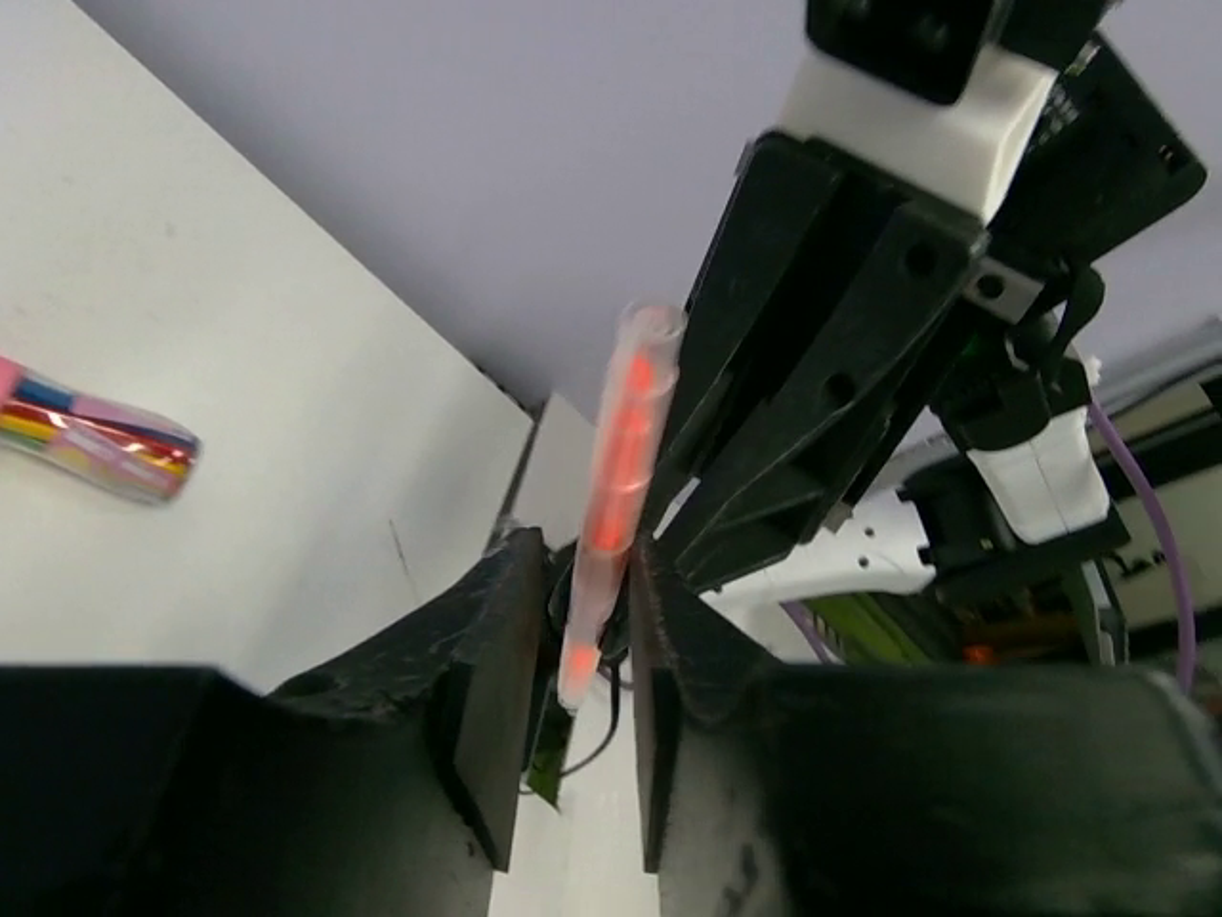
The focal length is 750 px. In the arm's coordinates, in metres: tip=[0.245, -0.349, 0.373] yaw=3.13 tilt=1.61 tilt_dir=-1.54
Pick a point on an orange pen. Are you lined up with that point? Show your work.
Orange pen: at (642, 371)
Going straight down, the gripper lands at: (33, 874)
Offset right in the picture ≈ -0.023 m (measured in the arm's xy plane; from this camera angle, the point appears right of the landing spot)
Offset up in the picture ≈ 0.003 m
Picture right, in the arm's axes = (cos(yaw), sin(yaw)) = (cos(3.13), sin(3.13)) = (-1.000, 0.012)
Picture up, in the arm's axes = (-sin(yaw), cos(yaw)) = (-0.012, -1.000)
Move = offset right * picture right + offset up * picture up = -0.023 * (-1.000, 0.012) + 0.003 * (-0.012, -1.000) = (0.023, -0.003) m
Target = tip + move = (0.245, -0.349) + (0.023, -0.003) = (0.268, -0.352) m
Distance to move = sqrt(0.023^2 + (-0.003)^2) = 0.023 m
Lined up (within 0.02 m)? 0.023 >= 0.02, so no
